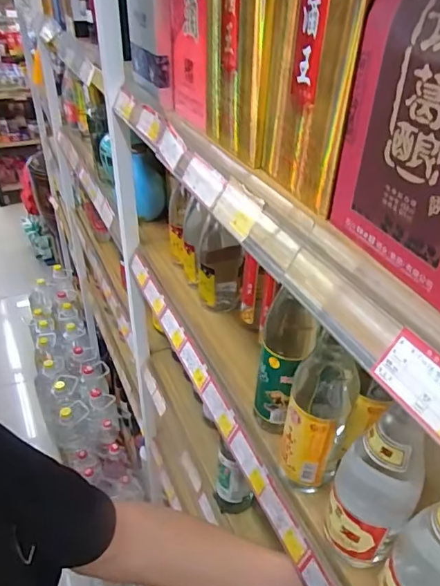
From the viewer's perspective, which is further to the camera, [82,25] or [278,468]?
[82,25]

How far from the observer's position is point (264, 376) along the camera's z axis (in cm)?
54.6

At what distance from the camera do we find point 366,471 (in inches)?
17.13

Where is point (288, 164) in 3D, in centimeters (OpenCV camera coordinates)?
(6.8, -12.4, 46.7)

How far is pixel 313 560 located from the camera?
464mm

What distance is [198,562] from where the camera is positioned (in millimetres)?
482

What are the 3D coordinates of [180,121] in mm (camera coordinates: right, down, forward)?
(-52, -225, 642)

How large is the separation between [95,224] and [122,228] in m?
0.484

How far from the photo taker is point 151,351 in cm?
112.2

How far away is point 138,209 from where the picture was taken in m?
1.062

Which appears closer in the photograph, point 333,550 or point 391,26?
point 391,26

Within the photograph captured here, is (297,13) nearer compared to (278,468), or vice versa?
(297,13)

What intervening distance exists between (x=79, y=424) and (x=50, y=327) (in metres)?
0.582

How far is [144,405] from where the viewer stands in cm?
136.7

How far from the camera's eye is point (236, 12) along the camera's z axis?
46.8 centimetres

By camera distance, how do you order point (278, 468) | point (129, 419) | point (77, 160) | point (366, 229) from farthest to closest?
1. point (129, 419)
2. point (77, 160)
3. point (278, 468)
4. point (366, 229)

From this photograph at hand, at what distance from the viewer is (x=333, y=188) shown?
15.76 inches

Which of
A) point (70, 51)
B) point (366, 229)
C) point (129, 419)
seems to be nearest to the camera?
point (366, 229)

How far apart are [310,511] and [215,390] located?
218 mm

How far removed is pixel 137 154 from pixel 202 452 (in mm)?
610

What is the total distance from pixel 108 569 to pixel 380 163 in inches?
17.99

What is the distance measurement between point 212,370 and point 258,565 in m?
0.265

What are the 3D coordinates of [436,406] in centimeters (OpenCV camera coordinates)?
(12.3, 6.5, 26.0)
